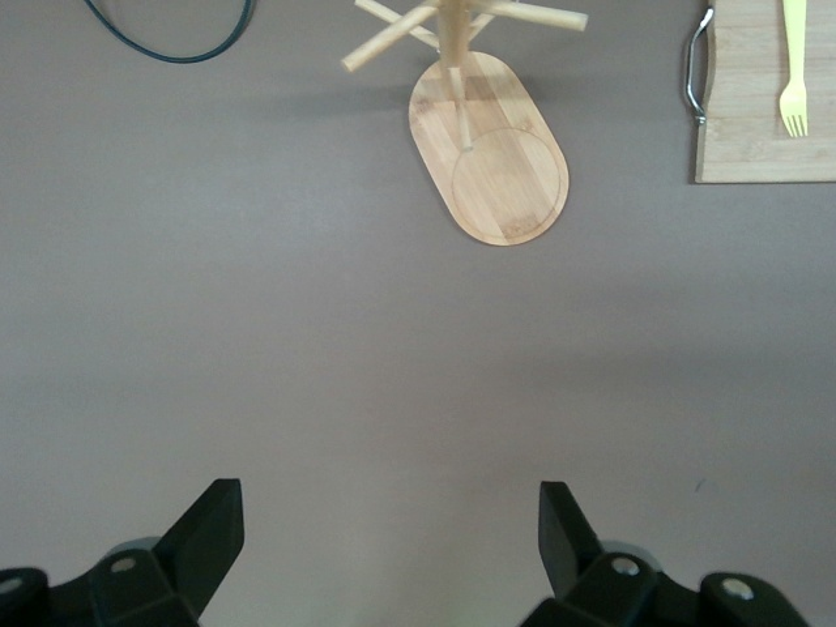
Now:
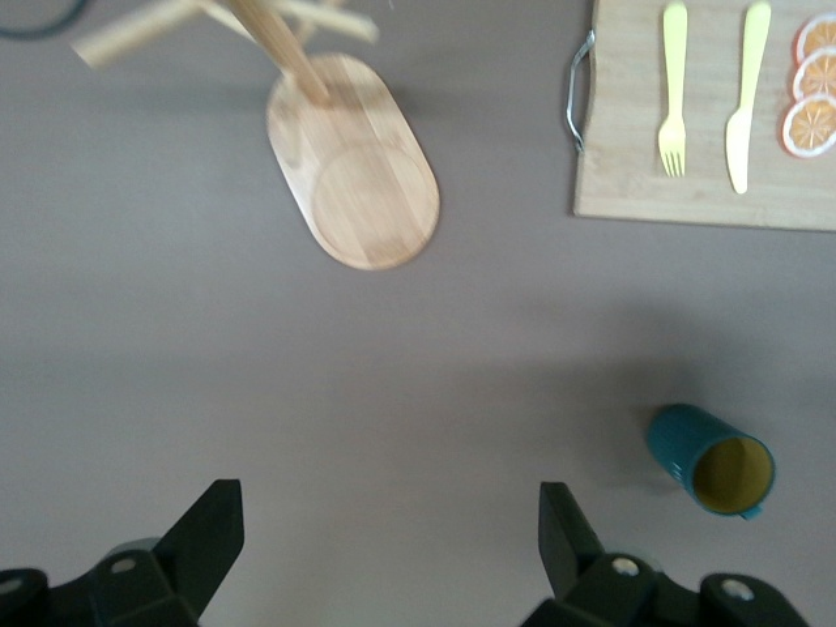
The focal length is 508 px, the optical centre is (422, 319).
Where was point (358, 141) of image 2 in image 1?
[492, 128]
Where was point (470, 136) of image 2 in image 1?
[594, 116]
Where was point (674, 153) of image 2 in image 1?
[796, 116]
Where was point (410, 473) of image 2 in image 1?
[547, 433]
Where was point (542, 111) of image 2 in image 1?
[662, 87]
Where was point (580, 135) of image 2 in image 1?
[701, 106]
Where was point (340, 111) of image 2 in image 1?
[475, 102]
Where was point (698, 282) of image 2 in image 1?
[819, 238]
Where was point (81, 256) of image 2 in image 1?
[244, 250]
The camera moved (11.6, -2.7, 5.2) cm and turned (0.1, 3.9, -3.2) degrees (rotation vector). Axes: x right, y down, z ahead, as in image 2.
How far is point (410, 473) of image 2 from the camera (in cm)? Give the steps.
Match in image 1: (547, 433)
Lens distortion: small
Corrected for the turn = (547, 433) rotated by (-0.1, -3.9, 3.2) degrees = (504, 438)
Parallax in x = 504 - 410 = 94 px
Pixels from centre = 504 - 422 = 82 px
Depth = (focal length * move right - pixels from centre * move ahead) / parallax = (508 * 11.6 - 82 * 5.2) / 94 = (5892.8 - 426.4) / 94 = 5466.4 / 94 = 58.2 cm
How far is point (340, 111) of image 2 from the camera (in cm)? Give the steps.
Match in image 1: (475, 102)
Lens distortion: small
Corrected for the turn = (475, 102) rotated by (-0.1, -3.9, 3.2) degrees = (452, 107)
Parallax in x = 452 - 340 = 112 px
Pixels from centre = 452 - 422 = 30 px
Depth = (focal length * move right - pixels from centre * move ahead) / parallax = (508 * 11.6 - 30 * 5.2) / 112 = (5892.8 - 156) / 112 = 5736.8 / 112 = 51.2 cm
